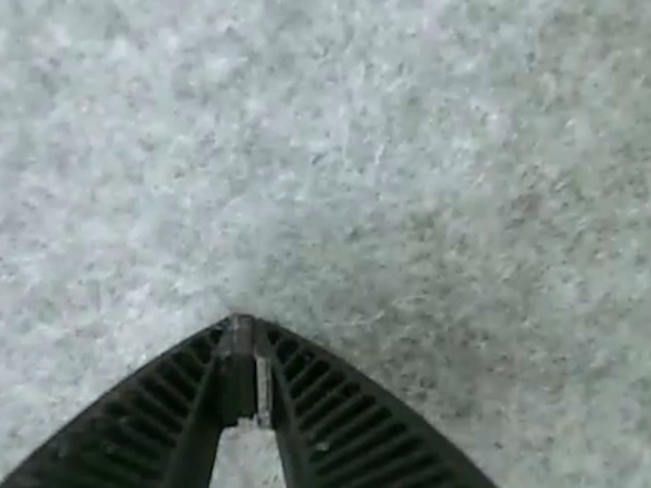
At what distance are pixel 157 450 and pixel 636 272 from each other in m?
0.086

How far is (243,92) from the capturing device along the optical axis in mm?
107

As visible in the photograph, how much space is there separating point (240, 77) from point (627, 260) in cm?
7.3

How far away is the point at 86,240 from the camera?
11.3 centimetres

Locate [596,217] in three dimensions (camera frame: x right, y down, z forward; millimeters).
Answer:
(46, -5, 121)

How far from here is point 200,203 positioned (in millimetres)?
113

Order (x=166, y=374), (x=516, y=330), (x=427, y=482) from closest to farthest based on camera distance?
1. (x=427, y=482)
2. (x=166, y=374)
3. (x=516, y=330)

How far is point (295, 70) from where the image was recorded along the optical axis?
0.352 feet

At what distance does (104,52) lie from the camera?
0.104 metres

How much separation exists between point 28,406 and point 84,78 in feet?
0.192

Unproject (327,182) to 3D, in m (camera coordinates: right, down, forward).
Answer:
(0.000, -0.010, 0.114)

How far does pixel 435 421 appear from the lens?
0.131 meters

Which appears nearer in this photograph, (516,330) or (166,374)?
(166,374)

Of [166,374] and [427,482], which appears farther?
[166,374]

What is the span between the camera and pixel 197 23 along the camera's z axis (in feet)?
0.340

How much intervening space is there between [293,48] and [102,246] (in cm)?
4.5

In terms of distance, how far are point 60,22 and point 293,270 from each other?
0.178ft

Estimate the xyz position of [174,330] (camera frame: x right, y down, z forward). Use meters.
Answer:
(-0.026, 0.015, 0.120)

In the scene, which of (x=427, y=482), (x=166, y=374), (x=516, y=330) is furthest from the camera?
(x=516, y=330)

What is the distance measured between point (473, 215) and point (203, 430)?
5.6 centimetres

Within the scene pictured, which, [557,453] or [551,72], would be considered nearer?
[551,72]

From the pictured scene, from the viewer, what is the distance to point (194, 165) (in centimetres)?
11.1

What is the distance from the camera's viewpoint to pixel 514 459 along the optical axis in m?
0.135
